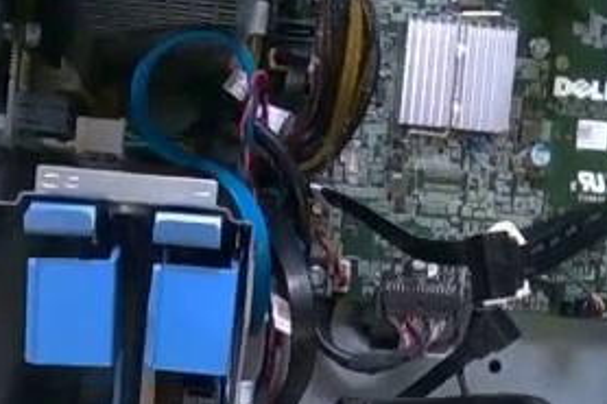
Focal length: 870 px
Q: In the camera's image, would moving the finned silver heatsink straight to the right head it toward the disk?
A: No.
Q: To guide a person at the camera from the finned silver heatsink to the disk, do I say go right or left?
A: Left.
